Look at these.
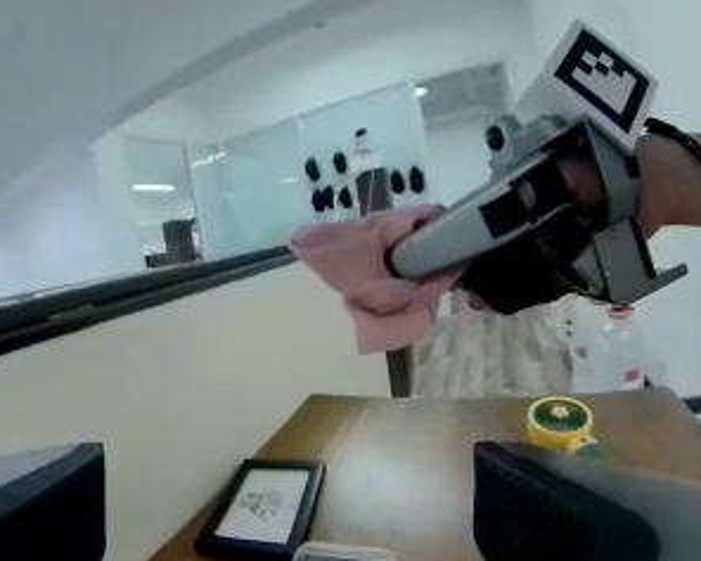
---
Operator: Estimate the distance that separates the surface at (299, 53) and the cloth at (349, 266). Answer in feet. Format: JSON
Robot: {"estimate_ft": 12.7}
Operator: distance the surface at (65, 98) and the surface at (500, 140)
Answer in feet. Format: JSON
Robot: {"estimate_ft": 10.7}
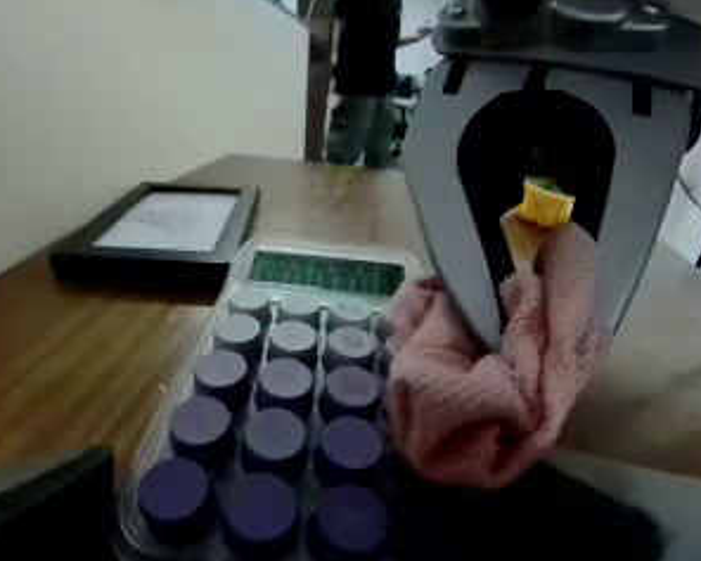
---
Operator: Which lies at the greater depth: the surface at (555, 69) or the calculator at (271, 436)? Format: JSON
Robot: {"estimate": "surface at (555, 69)"}
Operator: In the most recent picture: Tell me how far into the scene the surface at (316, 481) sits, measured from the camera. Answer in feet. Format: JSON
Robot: {"estimate_ft": 0.3}
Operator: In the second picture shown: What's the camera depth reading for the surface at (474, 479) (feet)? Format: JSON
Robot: {"estimate_ft": 0.3}
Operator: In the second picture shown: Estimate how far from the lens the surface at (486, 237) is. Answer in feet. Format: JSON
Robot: {"estimate_ft": 0.4}
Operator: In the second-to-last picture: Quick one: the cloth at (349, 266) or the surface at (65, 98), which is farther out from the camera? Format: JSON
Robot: {"estimate": "surface at (65, 98)"}
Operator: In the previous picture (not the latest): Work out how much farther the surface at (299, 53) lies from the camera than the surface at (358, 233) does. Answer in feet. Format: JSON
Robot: {"estimate_ft": 10.0}
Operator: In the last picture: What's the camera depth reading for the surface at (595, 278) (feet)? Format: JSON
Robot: {"estimate_ft": 0.4}
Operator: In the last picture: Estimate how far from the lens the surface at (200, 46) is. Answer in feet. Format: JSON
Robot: {"estimate_ft": 1.2}
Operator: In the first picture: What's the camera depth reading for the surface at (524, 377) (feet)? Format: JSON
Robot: {"estimate_ft": 6.6}
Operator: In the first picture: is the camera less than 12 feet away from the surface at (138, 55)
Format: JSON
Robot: {"estimate": true}
